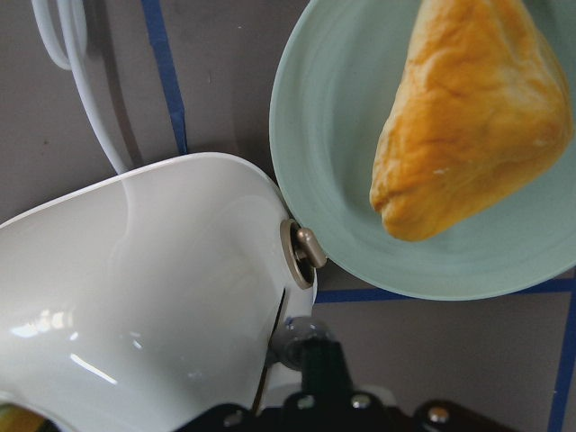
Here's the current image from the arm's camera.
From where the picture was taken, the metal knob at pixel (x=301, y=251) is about 22.3 centimetres away.
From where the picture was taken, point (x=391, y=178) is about 21.0 centimetres away.
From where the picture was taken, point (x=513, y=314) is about 28.0 centimetres away.
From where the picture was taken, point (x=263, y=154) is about 25.3 centimetres away.
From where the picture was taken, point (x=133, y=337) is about 12.6 centimetres away.
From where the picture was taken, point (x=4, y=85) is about 25.4 centimetres away.
